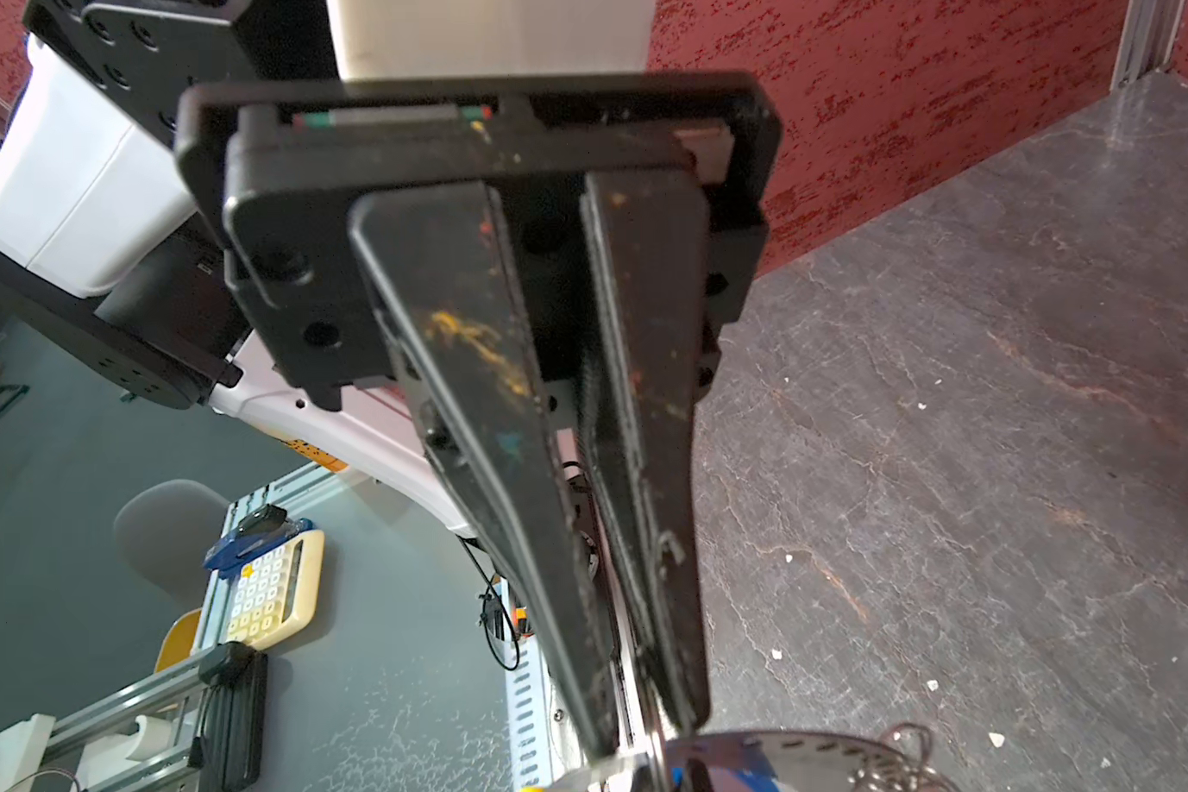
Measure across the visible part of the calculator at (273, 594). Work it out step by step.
Actual span ≈ 12.3 cm
Edges: (263, 649), (283, 544)
Apparent span = sqrt((283 - 263)^2 + (649 - 544)^2) = 107 px
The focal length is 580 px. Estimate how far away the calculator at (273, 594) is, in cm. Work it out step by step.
Depth = focal length * actual span / apparent span = 580 * 12.3 / 107 = 66.7 cm
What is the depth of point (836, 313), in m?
0.628
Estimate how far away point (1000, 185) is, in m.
0.632
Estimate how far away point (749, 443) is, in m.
0.590
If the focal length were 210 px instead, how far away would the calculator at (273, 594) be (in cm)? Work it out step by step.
Depth = focal length * actual span / apparent span = 210 * 12.3 / 107 = 24.1 cm
